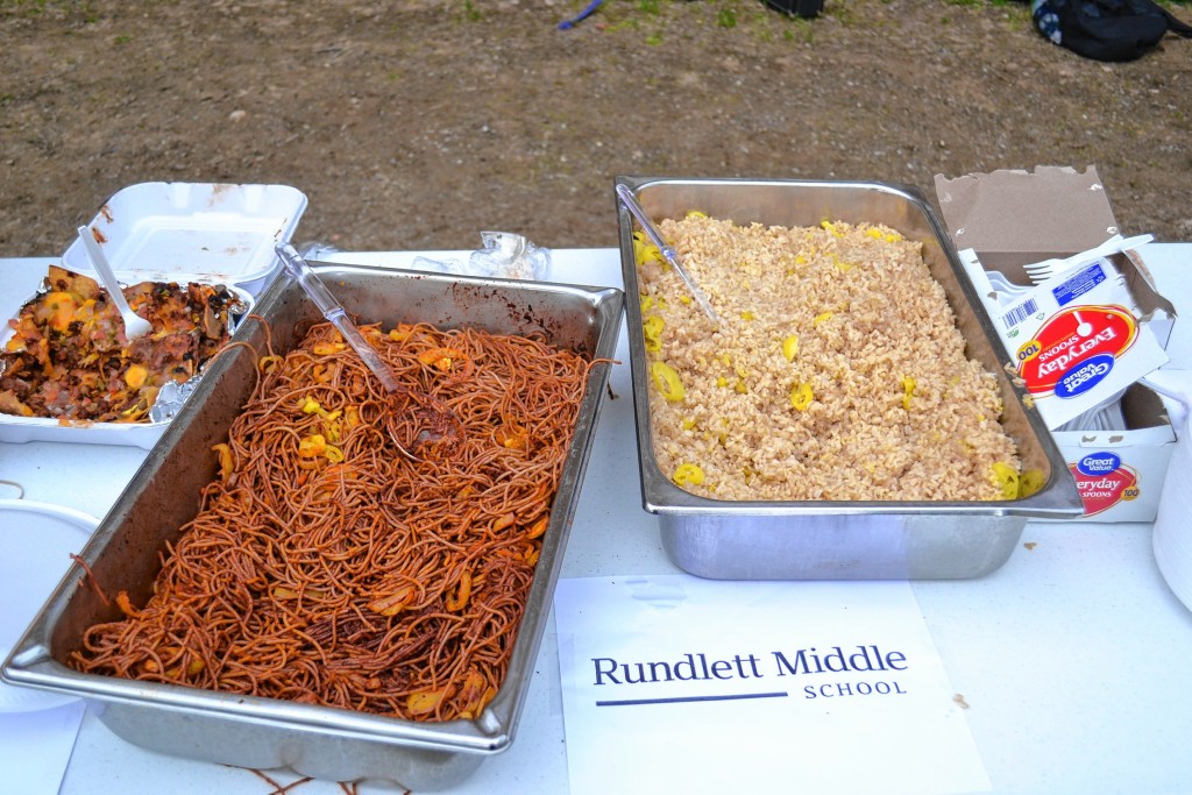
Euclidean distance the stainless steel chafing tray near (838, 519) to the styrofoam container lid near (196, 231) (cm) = 80.4
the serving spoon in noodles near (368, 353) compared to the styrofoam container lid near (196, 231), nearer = serving spoon in noodles
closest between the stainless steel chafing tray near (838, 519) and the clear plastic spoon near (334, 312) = stainless steel chafing tray
